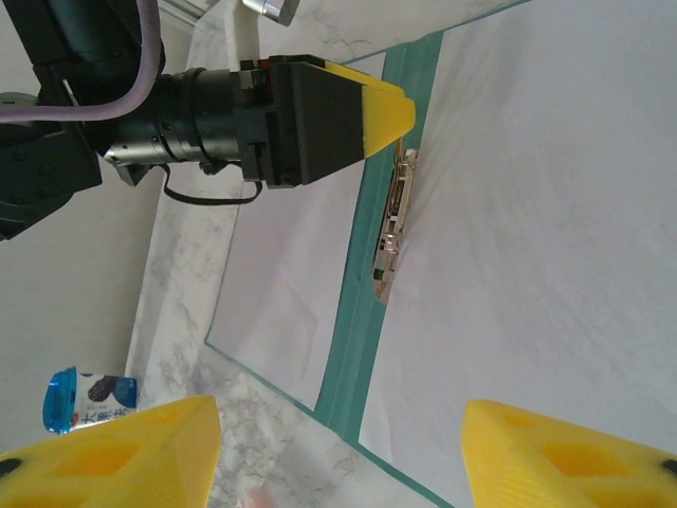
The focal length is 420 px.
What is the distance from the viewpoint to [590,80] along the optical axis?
21.6 cm

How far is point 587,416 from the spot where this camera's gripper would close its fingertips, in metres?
0.157

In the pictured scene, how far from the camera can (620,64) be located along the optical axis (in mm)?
207

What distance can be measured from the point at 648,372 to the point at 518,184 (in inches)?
4.44

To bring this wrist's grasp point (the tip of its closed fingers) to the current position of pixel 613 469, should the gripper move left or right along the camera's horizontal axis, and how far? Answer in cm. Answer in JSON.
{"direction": "right", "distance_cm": 4.3}

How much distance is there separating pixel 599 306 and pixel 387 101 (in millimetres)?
143

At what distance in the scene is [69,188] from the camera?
9.46 inches

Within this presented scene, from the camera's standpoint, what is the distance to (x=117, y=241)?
2.474ft

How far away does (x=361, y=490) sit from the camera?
0.288 m

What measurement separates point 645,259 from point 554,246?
0.133 ft

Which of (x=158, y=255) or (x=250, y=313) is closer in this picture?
(x=250, y=313)

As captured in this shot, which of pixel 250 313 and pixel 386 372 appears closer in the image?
pixel 386 372

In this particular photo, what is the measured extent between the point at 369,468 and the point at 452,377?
9.5cm

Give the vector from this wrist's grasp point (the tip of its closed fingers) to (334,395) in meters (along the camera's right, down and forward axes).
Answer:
(-0.003, 0.070, 0.228)

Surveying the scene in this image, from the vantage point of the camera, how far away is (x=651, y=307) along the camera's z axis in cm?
18.1

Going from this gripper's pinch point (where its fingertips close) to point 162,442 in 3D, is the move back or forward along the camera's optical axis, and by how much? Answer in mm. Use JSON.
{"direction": "back", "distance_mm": 24}

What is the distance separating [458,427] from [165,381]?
0.477 metres

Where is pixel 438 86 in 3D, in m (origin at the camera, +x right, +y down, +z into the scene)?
(0.071, -0.121, 0.294)

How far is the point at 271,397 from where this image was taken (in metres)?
0.387

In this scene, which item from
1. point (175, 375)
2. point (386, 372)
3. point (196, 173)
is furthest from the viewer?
point (196, 173)

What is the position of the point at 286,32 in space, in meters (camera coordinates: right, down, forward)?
(-0.061, -0.263, 0.484)

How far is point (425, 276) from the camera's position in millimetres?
275

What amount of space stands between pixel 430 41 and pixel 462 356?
227 millimetres

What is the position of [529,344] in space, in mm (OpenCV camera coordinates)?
(100, 46, 218)

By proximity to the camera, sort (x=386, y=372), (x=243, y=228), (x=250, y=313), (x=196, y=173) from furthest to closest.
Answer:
1. (x=196, y=173)
2. (x=243, y=228)
3. (x=250, y=313)
4. (x=386, y=372)

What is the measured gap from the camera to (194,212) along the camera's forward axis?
611 mm

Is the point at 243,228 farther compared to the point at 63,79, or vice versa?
the point at 243,228
